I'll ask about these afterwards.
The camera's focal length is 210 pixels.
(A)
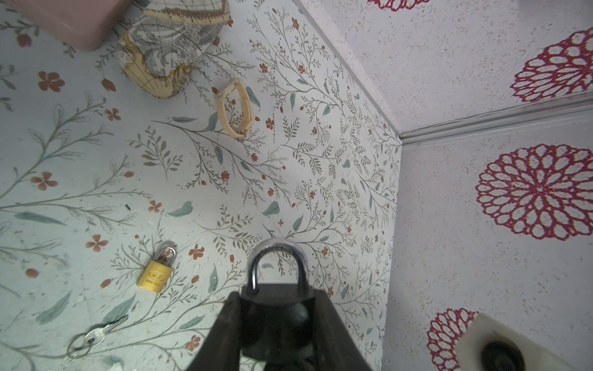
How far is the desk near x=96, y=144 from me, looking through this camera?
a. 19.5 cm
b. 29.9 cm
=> a. 19.5 cm
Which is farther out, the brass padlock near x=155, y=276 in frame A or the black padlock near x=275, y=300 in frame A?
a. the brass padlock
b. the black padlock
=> a. the brass padlock
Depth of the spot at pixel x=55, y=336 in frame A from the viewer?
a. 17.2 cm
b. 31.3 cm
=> a. 17.2 cm
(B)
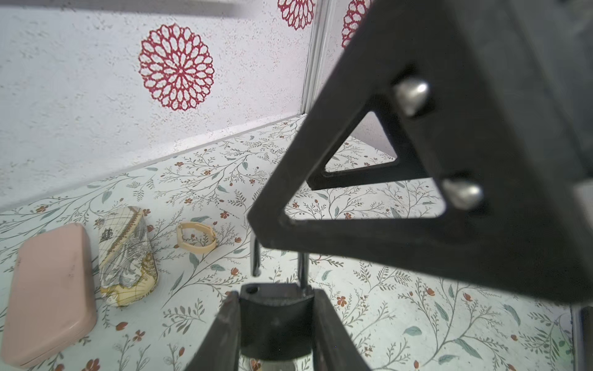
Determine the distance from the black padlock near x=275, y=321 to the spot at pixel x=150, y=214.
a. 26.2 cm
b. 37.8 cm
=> b. 37.8 cm
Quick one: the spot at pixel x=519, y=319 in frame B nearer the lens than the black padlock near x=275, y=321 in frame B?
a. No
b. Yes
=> a. No
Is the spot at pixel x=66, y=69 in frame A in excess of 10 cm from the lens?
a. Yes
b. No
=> a. Yes
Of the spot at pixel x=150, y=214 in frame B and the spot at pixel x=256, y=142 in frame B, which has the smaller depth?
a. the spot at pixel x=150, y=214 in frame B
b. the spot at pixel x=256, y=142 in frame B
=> a. the spot at pixel x=150, y=214 in frame B
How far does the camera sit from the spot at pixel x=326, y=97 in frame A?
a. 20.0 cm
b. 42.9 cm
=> b. 42.9 cm
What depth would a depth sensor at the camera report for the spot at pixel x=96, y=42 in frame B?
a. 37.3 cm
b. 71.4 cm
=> a. 37.3 cm
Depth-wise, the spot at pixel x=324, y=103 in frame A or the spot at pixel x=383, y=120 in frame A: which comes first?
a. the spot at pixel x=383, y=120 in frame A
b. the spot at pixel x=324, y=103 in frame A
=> b. the spot at pixel x=324, y=103 in frame A
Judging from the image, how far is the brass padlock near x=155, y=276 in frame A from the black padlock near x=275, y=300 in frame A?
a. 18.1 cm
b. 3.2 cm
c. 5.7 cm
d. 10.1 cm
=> a. 18.1 cm
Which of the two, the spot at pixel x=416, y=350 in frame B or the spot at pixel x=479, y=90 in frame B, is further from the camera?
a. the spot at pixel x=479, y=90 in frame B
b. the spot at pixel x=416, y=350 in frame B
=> b. the spot at pixel x=416, y=350 in frame B
